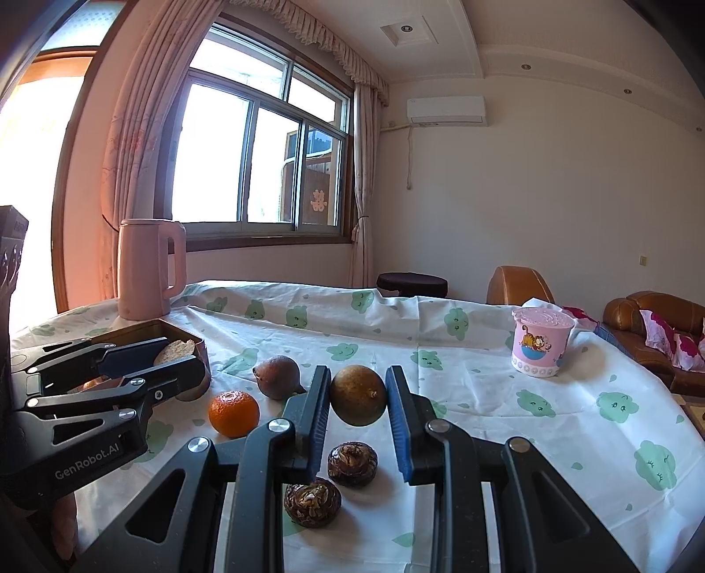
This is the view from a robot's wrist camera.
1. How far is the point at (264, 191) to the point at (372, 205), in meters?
Roughly 1.28 meters
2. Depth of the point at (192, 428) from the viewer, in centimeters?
Roughly 20 centimeters
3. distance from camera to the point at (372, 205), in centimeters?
Roughly 265 centimeters
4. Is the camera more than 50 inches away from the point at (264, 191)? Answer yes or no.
Yes
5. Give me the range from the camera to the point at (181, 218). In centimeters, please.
Roughly 118 centimeters
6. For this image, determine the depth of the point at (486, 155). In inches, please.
Roughly 80 inches
